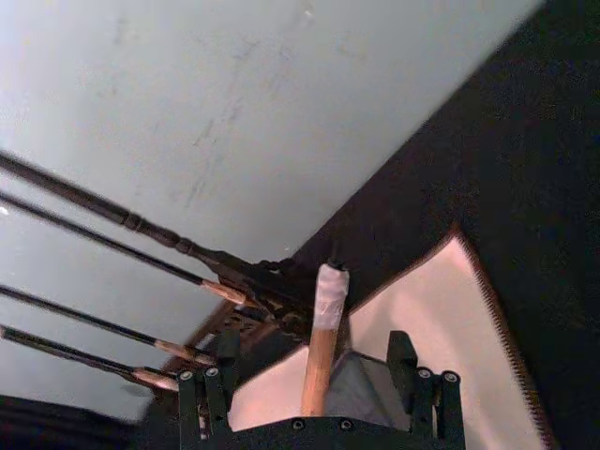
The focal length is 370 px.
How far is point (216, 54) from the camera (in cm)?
34.0
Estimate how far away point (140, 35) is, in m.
0.330
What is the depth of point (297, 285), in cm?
32.3
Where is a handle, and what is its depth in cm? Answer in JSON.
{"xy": [321, 360], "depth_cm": 19.0}
